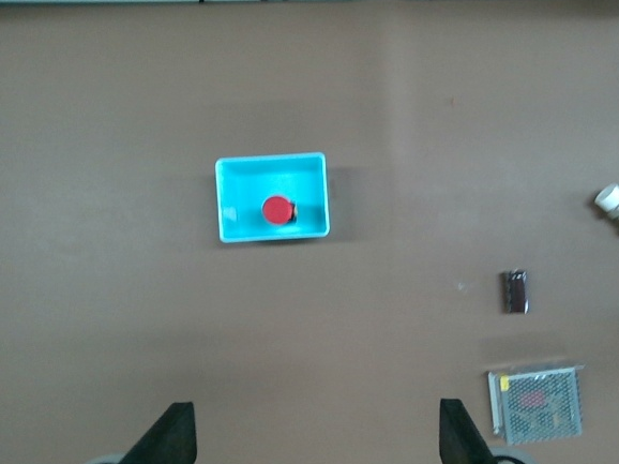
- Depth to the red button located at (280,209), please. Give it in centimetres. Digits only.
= 53.4
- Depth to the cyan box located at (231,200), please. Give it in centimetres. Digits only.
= 59.0
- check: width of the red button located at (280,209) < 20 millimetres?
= No
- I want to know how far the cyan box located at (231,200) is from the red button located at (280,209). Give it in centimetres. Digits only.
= 9.8
